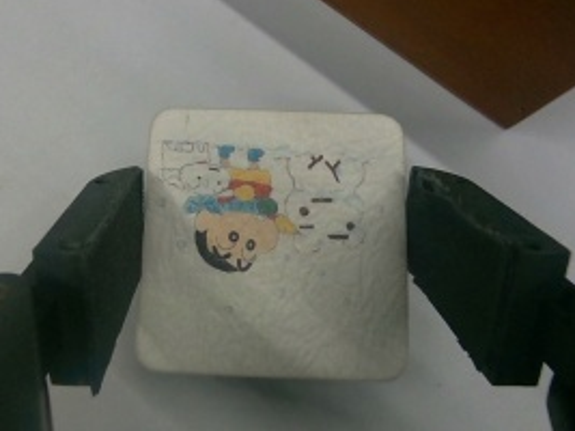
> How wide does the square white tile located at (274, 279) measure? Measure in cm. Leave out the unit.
5
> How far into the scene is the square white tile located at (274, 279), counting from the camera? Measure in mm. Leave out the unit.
84
